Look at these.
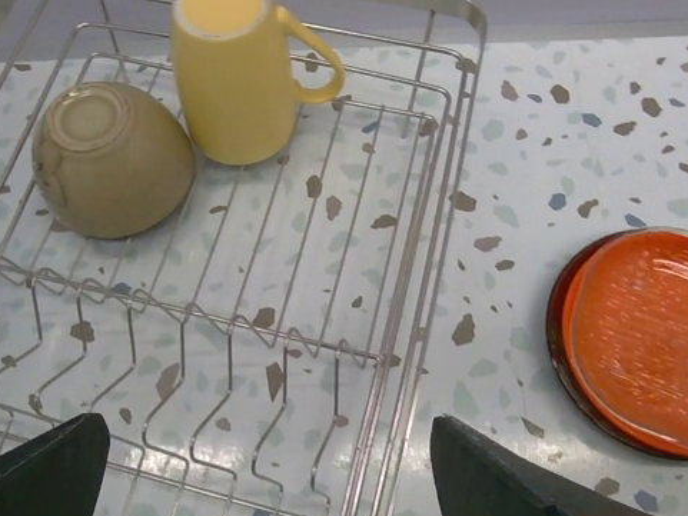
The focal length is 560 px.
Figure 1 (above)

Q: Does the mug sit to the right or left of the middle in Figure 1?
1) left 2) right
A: 1
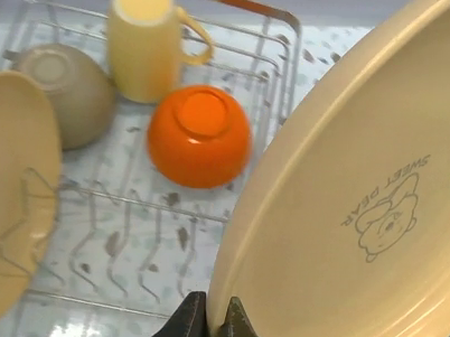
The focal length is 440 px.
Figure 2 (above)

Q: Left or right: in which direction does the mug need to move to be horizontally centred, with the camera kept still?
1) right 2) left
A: 1
